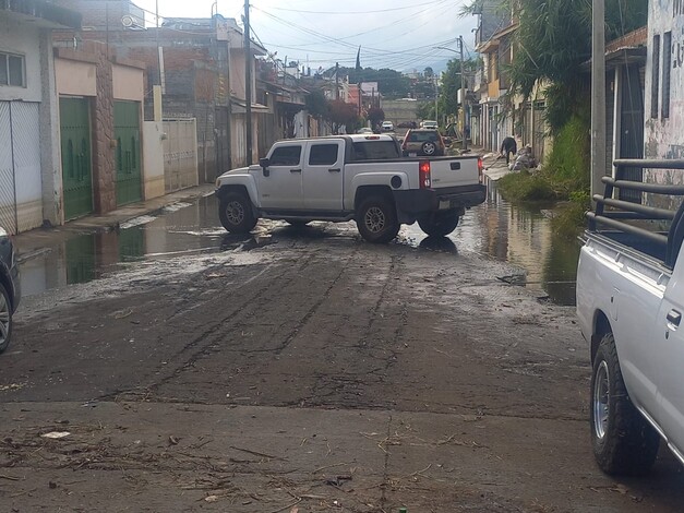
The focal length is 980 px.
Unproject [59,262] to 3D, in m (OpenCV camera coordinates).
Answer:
(-4.54, 0.10, 15.72)

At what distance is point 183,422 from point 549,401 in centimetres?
276

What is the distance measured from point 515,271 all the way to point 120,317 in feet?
19.5

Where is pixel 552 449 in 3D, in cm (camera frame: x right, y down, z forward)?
(136, 124, 630)

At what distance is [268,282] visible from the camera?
522 inches

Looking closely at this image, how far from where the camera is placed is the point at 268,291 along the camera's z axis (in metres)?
12.4

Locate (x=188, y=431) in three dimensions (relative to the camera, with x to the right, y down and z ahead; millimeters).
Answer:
(-1031, 1173, 6559)

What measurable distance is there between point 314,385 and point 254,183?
38.5ft

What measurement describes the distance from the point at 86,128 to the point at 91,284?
1024 cm

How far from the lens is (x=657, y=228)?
712cm

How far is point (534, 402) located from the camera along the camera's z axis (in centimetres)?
741

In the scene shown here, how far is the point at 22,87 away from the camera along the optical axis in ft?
61.4

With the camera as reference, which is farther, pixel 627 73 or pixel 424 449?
pixel 627 73

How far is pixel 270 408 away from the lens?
23.4 feet

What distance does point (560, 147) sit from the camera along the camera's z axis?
28203 millimetres

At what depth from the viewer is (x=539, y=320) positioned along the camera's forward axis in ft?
35.0

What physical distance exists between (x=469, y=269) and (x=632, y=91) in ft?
33.4

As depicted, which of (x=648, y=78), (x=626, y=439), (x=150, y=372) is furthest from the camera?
(x=648, y=78)

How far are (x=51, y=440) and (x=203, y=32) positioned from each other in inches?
1608

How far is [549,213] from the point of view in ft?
74.6

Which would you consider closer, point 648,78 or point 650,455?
point 650,455

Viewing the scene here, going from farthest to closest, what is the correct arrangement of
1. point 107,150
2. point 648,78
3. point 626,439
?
point 107,150
point 648,78
point 626,439
